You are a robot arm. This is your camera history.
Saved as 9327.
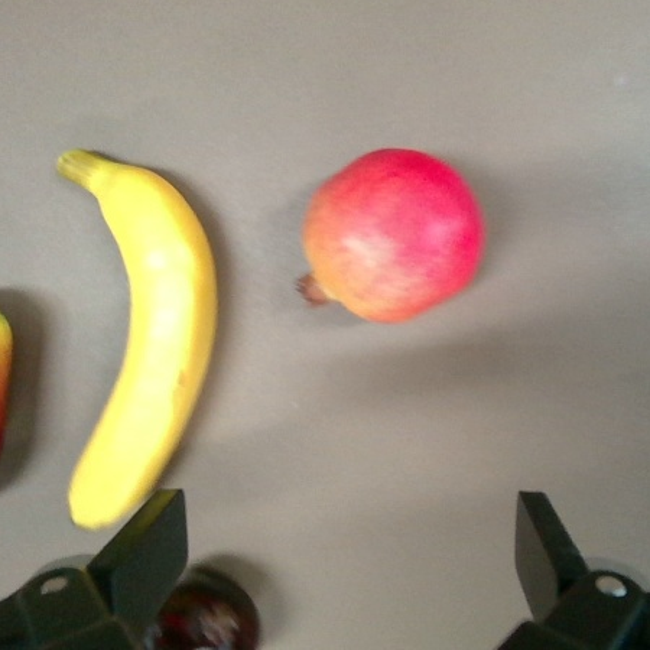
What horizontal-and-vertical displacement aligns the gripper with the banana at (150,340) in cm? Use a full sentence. The in-plane displacement between the gripper axis and the banana at (150,340) amounts to 9.9 cm to the left and 4.0 cm up.
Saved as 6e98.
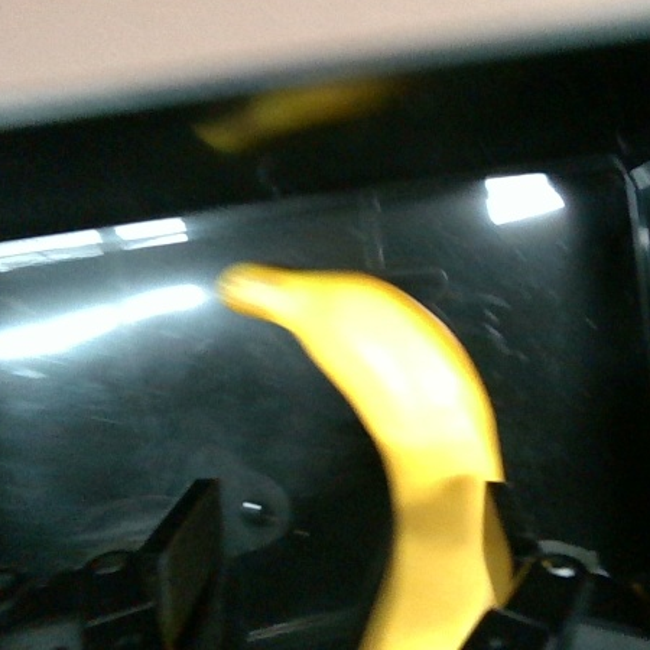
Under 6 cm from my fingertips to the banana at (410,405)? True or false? True
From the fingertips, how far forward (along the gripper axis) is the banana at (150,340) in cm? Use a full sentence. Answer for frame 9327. Along the tool axis, the banana at (150,340) sits beyond the tool tip by 9.8 cm.
